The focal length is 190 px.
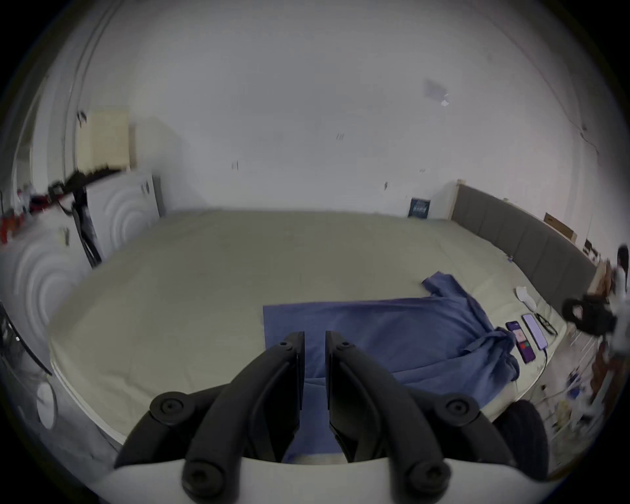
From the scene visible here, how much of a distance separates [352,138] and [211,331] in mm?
1170

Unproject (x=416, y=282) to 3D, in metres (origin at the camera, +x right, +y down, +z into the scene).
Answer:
(0.320, 0.093, 0.532)

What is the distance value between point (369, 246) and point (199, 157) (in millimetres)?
1161

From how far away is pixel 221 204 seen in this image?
112.9 centimetres

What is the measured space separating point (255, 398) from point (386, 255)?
2.226 ft

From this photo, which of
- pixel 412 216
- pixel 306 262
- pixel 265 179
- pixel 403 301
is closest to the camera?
pixel 403 301

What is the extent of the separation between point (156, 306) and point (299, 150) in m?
1.041

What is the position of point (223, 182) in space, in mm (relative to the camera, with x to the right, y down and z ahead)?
(-594, -456, 1058)

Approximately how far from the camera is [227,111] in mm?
838

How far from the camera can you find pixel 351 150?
1.021m

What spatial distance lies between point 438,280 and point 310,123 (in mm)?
1037

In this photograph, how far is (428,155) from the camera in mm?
1033

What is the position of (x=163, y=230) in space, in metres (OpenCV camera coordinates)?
(-0.762, -0.114, 0.734)

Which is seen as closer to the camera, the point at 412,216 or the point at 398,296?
the point at 398,296

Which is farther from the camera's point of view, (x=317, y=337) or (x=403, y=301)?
(x=403, y=301)

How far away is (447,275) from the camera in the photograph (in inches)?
21.02

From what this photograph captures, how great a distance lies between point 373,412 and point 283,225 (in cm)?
83.9

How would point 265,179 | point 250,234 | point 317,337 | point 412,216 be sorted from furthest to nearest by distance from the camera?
point 412,216
point 265,179
point 250,234
point 317,337

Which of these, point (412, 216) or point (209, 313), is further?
point (412, 216)

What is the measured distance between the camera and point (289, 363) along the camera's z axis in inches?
2.86

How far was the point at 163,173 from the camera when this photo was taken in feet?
3.161

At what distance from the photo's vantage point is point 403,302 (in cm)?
43.1

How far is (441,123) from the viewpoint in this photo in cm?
90.5
